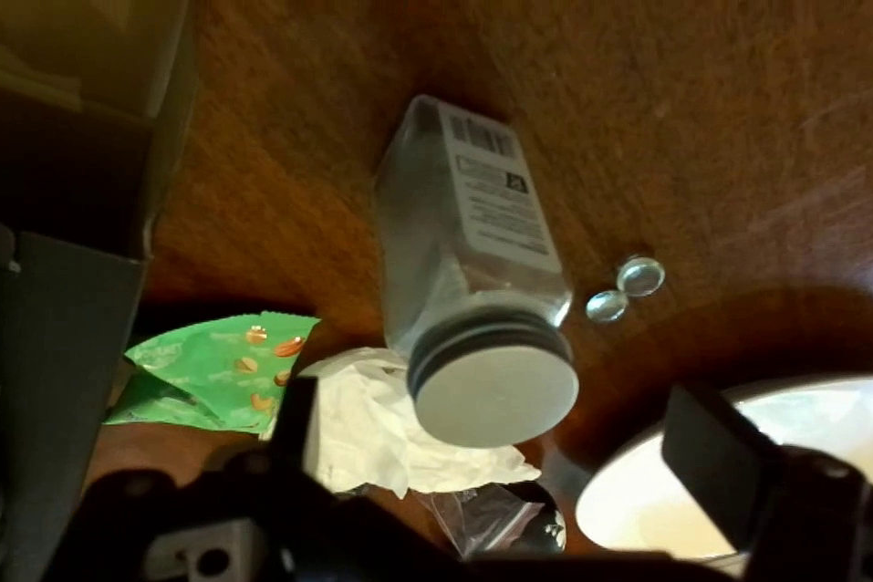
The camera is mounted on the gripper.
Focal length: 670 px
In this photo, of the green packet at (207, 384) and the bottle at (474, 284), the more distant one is the green packet.
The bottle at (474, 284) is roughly 2.0 inches across.
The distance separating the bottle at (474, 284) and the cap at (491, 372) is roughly 0.9 inches.
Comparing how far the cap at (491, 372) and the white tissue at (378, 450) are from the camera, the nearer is the cap.
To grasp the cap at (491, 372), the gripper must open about 1.6 inches.
